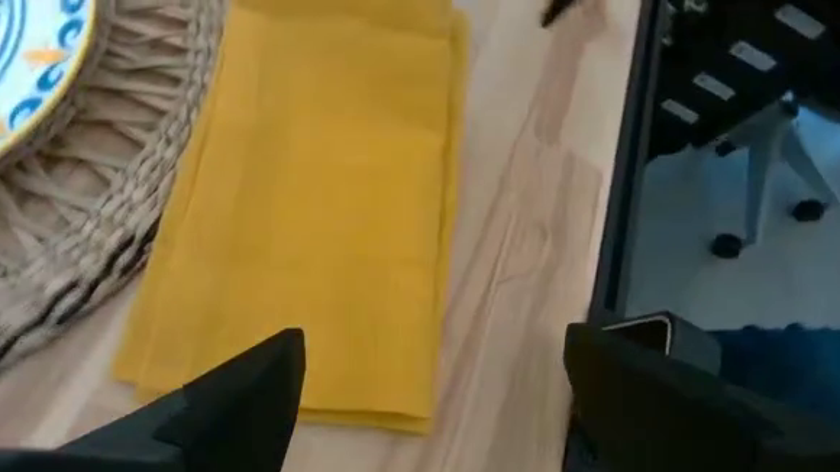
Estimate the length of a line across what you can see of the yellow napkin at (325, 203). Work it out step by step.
Actual size ≈ 12.3 cm
Endpoints: (174, 186), (452, 218)
Size in the image = sqrt((452 - 174)^2 + (218 - 186)^2) = 280 px
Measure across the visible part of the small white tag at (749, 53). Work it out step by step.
Actual size ≈ 4.6 cm
Endpoints: (734, 45), (773, 67)
Size in the image = sqrt((773 - 734)^2 + (67 - 45)^2) = 45 px
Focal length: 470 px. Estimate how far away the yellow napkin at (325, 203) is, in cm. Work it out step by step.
Distance = focal length * actual size / size in the image = 470 * 12.3 / 280 = 20.6 cm
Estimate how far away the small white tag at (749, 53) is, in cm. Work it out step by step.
Distance = focal length * actual size / size in the image = 470 * 4.6 / 45 = 48.0 cm
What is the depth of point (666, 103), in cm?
53.2
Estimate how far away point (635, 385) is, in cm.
8.0
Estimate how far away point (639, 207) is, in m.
0.266
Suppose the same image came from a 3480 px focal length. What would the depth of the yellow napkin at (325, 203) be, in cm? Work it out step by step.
Distance = focal length * actual size / size in the image = 3480 * 12.3 / 280 = 152.9 cm
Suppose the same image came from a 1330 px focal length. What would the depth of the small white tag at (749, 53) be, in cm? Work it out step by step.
Distance = focal length * actual size / size in the image = 1330 * 4.6 / 45 = 136.0 cm
